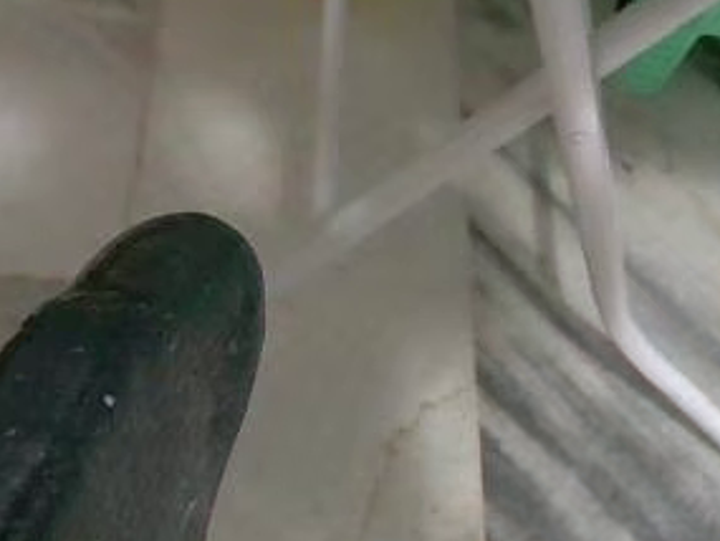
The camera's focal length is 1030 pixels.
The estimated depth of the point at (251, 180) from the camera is 89.0 cm.
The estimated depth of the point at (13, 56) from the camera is 90.6 cm.
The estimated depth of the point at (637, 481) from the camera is 83.7 cm.
